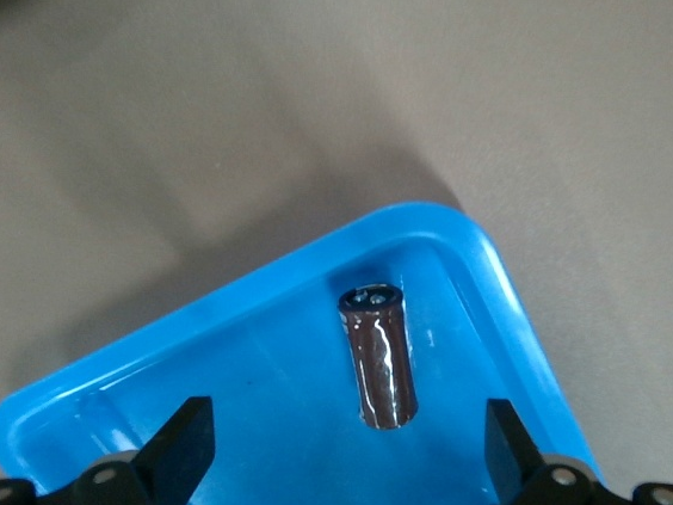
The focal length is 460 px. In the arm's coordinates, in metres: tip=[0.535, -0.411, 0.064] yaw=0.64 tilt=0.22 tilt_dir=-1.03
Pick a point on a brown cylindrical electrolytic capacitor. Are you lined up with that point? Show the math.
Brown cylindrical electrolytic capacitor: pixel (370, 309)
Going straight down, the gripper lands at: (357, 360)
Gap right in the image ≈ 0.007 m
Gap up in the image ≈ 0.025 m
Image right, in the arm's axes = (cos(yaw), sin(yaw)) = (cos(0.64), sin(0.64)) = (0.802, 0.597)
Image up, in the arm's axes = (-sin(yaw), cos(yaw)) = (-0.597, 0.802)
Move = gap right · image right + gap up · image up = 0.007 · (0.802, 0.597) + 0.025 · (-0.597, 0.802) = (-0.009, 0.024) m
Target = tip + move = (0.535, -0.411) + (-0.009, 0.024) = (0.526, -0.387) m
Length of the move = √((-0.009)² + 0.024²) = 0.026 m
Lined up (within 0.02 m)? 0.026 ≥ 0.02, so no
